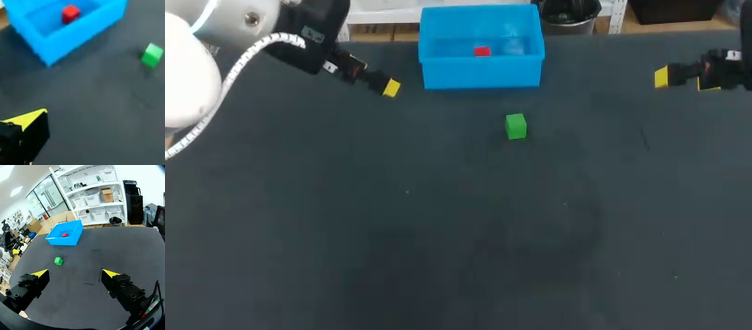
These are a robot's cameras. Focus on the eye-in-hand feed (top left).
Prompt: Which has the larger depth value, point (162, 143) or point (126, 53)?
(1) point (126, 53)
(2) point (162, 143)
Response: (1)

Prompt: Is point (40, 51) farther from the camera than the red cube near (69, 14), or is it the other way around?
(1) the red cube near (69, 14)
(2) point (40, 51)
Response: (1)

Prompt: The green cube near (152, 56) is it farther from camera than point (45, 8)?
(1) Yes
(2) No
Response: (2)

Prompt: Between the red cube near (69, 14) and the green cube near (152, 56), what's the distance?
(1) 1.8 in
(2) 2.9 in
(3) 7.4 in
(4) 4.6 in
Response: (3)

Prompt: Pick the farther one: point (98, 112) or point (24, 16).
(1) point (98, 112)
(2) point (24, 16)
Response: (2)

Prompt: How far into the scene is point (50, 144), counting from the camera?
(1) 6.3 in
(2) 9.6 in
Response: (2)

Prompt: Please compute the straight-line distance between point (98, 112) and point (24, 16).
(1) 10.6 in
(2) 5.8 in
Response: (1)

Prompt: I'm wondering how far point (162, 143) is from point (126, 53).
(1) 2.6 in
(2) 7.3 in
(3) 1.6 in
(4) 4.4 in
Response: (2)

